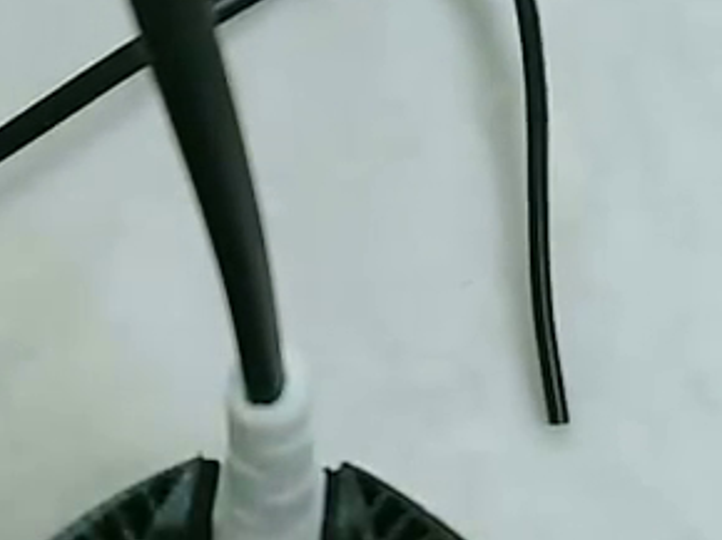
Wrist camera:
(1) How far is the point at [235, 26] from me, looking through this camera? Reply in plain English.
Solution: 8.4 inches from the camera.
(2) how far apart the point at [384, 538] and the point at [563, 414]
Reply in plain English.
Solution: My estimate is 2.5 inches.
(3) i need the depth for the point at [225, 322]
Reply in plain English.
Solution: It's roughly 7.7 inches from the lens.
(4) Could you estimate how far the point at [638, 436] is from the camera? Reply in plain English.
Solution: That's 6.9 inches.
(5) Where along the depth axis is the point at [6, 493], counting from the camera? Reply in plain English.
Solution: 7.7 inches.
